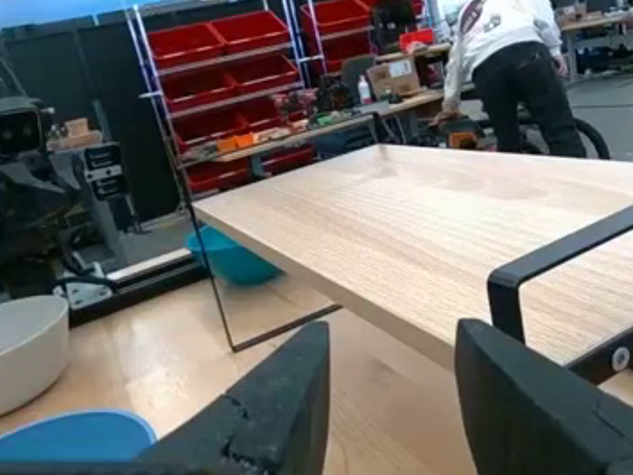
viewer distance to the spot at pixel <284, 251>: 317 millimetres
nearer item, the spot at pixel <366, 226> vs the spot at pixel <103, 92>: the spot at pixel <366, 226>
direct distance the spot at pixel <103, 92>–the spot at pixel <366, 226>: 4489 millimetres
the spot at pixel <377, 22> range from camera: 4489 millimetres
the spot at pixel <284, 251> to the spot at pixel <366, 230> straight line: 46 millimetres
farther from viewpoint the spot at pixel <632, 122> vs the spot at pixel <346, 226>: the spot at pixel <632, 122>
